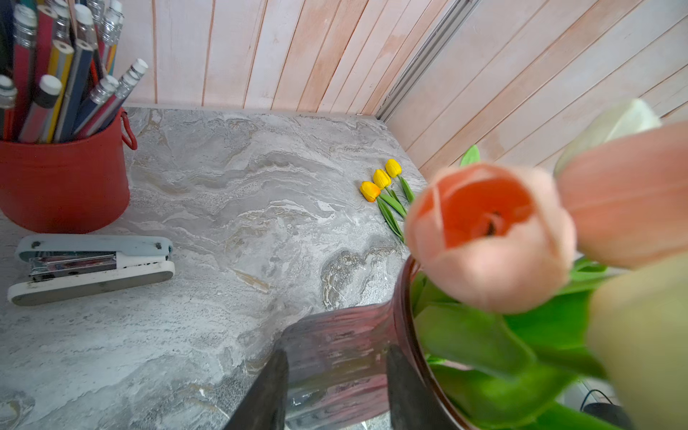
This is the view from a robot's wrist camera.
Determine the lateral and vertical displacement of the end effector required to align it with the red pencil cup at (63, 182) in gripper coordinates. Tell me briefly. Go 21.1 centimetres left and 2.9 centimetres up.
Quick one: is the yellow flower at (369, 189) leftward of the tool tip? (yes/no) no
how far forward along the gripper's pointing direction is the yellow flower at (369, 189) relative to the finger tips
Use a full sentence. Moving straight along its axis, the tool tip reaches the level of the yellow flower at (369, 189) after 39.6 centimetres.
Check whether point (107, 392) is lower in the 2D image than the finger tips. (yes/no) Yes.
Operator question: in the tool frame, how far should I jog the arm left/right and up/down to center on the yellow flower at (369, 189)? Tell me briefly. The gripper should go 6.3 centimetres right and 7.9 centimetres down.
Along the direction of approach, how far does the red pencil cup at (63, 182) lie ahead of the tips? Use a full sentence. The fingertips would come level with the red pencil cup at (63, 182) after a forward move of 11.5 centimetres.
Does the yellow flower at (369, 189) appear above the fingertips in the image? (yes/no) Yes.
